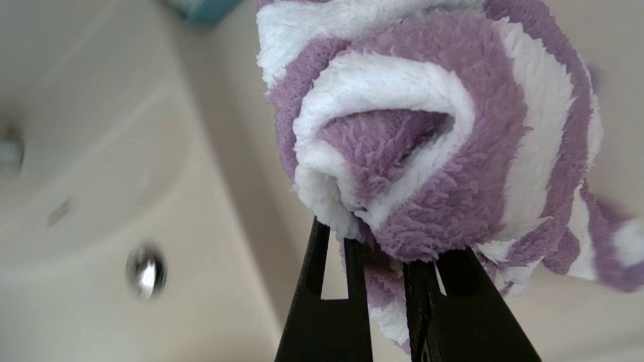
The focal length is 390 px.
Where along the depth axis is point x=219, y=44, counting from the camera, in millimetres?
About 426 millimetres.

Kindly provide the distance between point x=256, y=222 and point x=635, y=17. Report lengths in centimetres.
32.3 centimetres or so.

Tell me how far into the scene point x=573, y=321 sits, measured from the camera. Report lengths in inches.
That's 9.9 inches.

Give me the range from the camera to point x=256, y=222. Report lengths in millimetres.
Approximately 364 millimetres.

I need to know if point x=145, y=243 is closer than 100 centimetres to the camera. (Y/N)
Y

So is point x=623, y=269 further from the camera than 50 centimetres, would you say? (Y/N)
N

